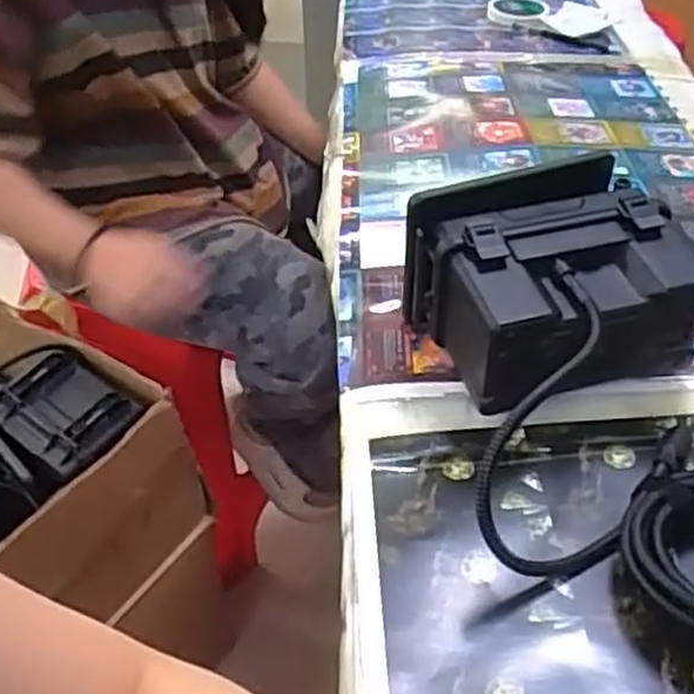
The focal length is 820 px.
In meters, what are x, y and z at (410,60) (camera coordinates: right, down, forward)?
(0.079, -0.359, 0.988)

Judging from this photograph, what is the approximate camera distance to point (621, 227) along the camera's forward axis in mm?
529

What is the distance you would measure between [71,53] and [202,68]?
20.5 cm

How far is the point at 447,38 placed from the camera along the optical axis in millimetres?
1038

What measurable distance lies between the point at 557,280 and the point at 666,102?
0.492 metres

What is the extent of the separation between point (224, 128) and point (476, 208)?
590 millimetres

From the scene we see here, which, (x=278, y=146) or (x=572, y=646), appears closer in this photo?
(x=572, y=646)

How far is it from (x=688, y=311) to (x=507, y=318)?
126mm

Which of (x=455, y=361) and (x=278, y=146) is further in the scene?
(x=278, y=146)

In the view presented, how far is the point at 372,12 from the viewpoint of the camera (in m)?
1.130

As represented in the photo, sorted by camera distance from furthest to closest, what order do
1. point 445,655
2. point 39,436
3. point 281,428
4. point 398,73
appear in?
point 281,428
point 398,73
point 39,436
point 445,655

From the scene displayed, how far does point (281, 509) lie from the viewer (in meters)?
1.229

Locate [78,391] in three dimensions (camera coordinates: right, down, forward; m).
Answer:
(-0.295, 0.047, 0.924)

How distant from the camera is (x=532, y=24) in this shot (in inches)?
41.39

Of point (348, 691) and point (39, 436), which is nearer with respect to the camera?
point (348, 691)

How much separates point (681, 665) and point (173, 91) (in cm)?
81.0

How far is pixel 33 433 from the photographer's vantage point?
0.876 meters

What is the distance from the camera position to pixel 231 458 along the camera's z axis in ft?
4.014

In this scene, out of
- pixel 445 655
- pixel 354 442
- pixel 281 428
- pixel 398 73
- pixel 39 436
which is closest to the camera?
pixel 445 655

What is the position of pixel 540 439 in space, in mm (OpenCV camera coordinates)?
(126, 60, 533)

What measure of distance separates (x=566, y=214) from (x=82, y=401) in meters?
0.586

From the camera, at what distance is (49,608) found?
1.144 ft

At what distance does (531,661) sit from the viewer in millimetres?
417
